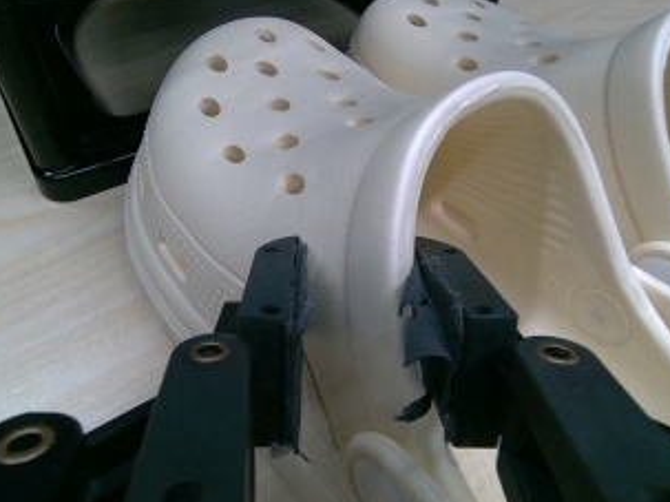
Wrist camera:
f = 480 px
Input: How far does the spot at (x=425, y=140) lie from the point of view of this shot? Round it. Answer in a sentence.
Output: From where the picture was taken, the spot at (x=425, y=140) is about 8 centimetres away.
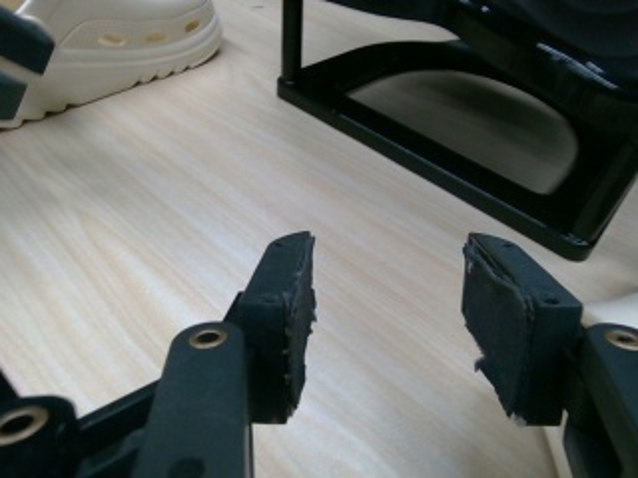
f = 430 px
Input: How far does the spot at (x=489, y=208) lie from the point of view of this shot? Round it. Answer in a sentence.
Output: From where the picture was taken, the spot at (x=489, y=208) is about 27 centimetres away.
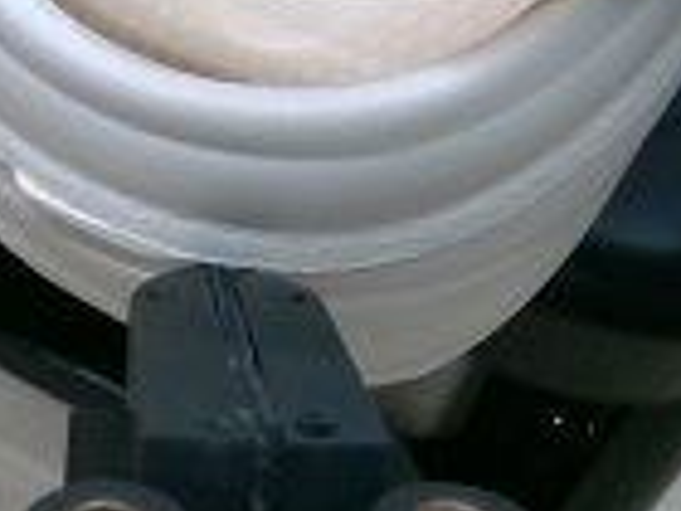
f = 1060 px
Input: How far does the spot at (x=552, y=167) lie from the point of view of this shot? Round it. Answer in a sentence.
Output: From where the picture was taken, the spot at (x=552, y=167) is about 11 centimetres away.
